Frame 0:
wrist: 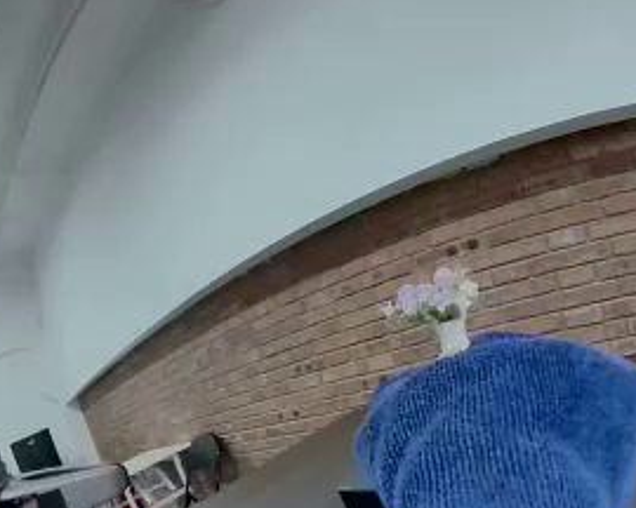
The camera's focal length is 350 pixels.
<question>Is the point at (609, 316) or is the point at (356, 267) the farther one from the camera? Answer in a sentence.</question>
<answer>My answer is the point at (356, 267).</answer>
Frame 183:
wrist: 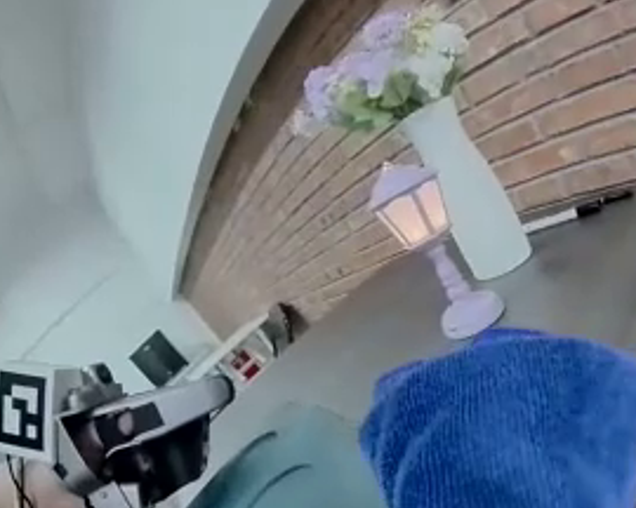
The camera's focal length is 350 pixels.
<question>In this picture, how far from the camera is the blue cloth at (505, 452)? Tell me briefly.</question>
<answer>About 0.06 meters from the camera.</answer>
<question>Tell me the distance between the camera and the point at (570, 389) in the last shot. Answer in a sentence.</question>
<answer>It's 0.06 meters away.</answer>
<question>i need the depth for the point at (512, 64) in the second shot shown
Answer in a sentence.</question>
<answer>The depth is 0.59 meters.</answer>
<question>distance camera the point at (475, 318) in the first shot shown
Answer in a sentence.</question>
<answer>The point at (475, 318) in the first shot shown sits about 1.02 meters away.</answer>
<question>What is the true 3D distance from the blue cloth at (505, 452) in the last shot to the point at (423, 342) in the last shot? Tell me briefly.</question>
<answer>Estimated: 0.36 meters.</answer>
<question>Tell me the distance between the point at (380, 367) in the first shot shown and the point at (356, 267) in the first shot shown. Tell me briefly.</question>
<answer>About 0.37 meters, straight-line.</answer>
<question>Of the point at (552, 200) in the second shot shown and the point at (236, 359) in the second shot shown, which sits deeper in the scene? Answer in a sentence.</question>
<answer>The point at (236, 359) in the second shot shown sits farther back.</answer>
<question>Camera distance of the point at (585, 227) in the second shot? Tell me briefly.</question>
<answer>0.41 meters or so.</answer>
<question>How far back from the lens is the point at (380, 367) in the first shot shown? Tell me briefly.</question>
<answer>1.24 meters.</answer>
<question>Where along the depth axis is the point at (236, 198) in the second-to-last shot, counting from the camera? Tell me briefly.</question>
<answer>About 1.56 meters from the camera.</answer>
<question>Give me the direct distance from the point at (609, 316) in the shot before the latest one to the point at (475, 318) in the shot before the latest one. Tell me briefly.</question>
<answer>Estimated: 0.41 meters.</answer>
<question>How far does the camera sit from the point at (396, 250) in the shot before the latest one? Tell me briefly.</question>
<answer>About 1.22 meters.</answer>
